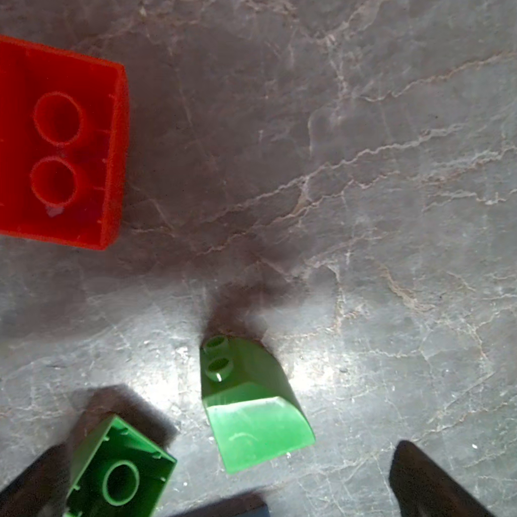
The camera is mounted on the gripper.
Query: Sweeping across the picture rightward, which of the upturned red brick at x=59, y=144 or the sloped green brick at x=248, y=413 gets touched first?
Result: The upturned red brick
Query: Is the upturned green brick at x=119, y=484 closer to the left or right edge of the photo?
Result: Left
Query: In this photo, which edge of the sloped green brick at x=248, y=413 faces toward the upturned red brick at x=59, y=144: right or left?
Result: Left
Query: If the picture stays fixed, which way must the frame move to put the upturned green brick at x=119, y=484 in the centre, right or left?
Result: Left
Query: With a dark bar growing down from the image's top, would the sloped green brick at x=248, y=413 stay uncovered longer than the upturned red brick at x=59, y=144?
Result: Yes
